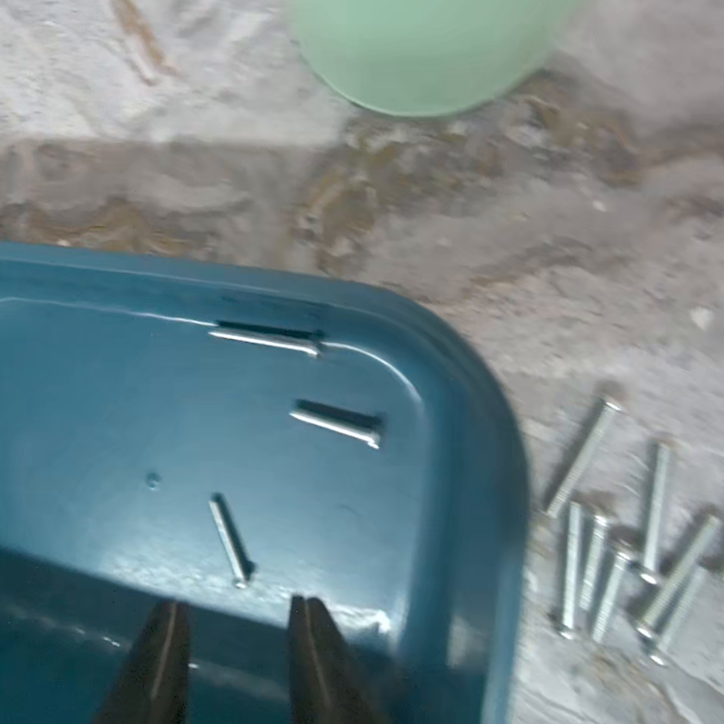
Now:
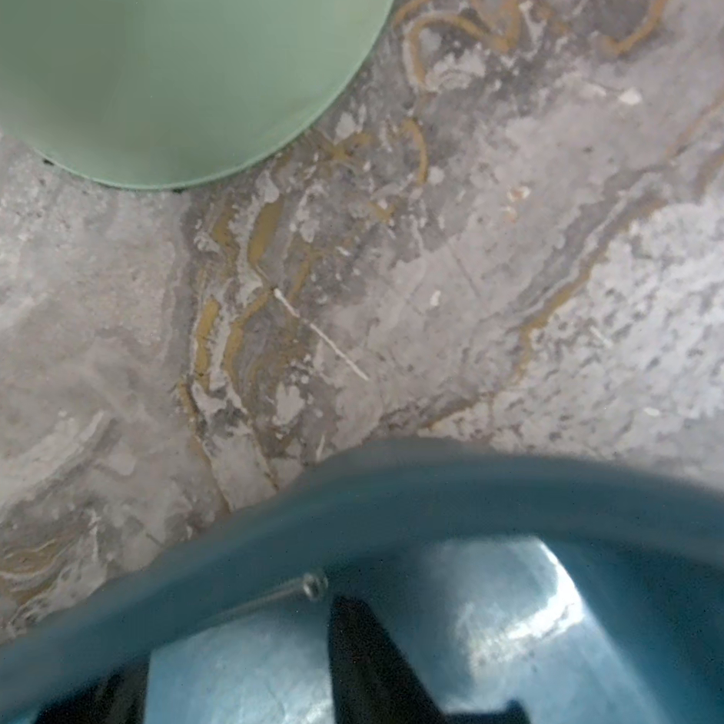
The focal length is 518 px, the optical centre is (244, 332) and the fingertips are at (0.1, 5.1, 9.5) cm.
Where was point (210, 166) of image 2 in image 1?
[377, 101]
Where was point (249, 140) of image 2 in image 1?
[406, 101]
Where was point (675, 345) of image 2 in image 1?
[539, 334]
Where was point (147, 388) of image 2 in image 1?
[276, 195]
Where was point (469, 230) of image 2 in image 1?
[481, 219]
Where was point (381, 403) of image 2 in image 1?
[387, 275]
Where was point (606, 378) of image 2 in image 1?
[497, 329]
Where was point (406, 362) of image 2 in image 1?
[411, 263]
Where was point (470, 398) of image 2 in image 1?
[430, 299]
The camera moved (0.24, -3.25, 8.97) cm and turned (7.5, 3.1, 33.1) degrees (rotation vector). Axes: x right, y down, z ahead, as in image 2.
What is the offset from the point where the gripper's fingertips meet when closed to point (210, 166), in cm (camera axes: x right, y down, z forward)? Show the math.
In image 1: (377, 101)
Lens distortion: small, but non-square pixels can throw off triangulation
Estimated depth ≈ 10.6 cm
Right of the camera ≈ -0.7 cm
Down from the camera ≈ -3.2 cm
Offset = (right, down, depth) − fingertips = (-0.7, -3.2, 10.6) − (0.1, 5.1, 9.5) = (-0.8, -8.3, 1.1) cm
Between the fingers? no
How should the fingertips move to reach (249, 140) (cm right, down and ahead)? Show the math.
In image 1: (406, 101)
Lens distortion: small
Corrected for the turn = (406, 101) rotated by (-7.5, -3.1, -33.1) degrees = (246, 137)
Parallax in x = 246 − 249 = -3 px, too small to triangulate
Estimated depth ≈ 10.2 cm
Right of the camera ≈ 0.1 cm
Down from the camera ≈ -3.5 cm
Offset = (right, down, depth) − fingertips = (0.1, -3.5, 10.2) − (0.1, 5.1, 9.5) = (0.0, -8.6, 0.7) cm
Between the fingers? no
